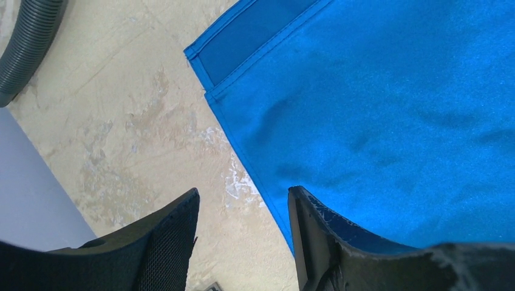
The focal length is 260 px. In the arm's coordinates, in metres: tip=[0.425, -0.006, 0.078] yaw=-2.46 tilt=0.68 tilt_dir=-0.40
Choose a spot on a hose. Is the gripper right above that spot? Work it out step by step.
Hose: pixel (40, 15)
Going straight down, the gripper lands at: (280, 161)
Error right in the image: about -0.206 m
Error up in the image: about 0.116 m
Image right, in the arm's axes = (cos(yaw), sin(yaw)) = (cos(-2.46), sin(-2.46)) = (-0.777, -0.630)
Image up, in the arm's axes = (-sin(yaw), cos(yaw)) = (0.630, -0.777)
Move = error right * image right + error up * image up = -0.206 * (-0.777, -0.630) + 0.116 * (0.630, -0.777) = (0.233, 0.040) m
Target = tip + move = (0.425, -0.006) + (0.233, 0.040) = (0.658, 0.034) m
Length of the move = sqrt(0.233^2 + 0.040^2) = 0.236 m
Lined up (within 0.02 m)? 0.236 >= 0.02, so no
